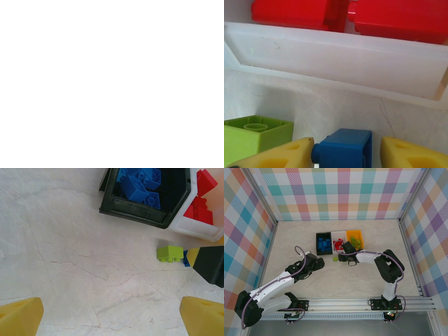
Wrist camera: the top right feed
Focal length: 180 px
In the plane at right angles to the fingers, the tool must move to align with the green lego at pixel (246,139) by 5.0 centimeters left and 0.5 centimeters up.
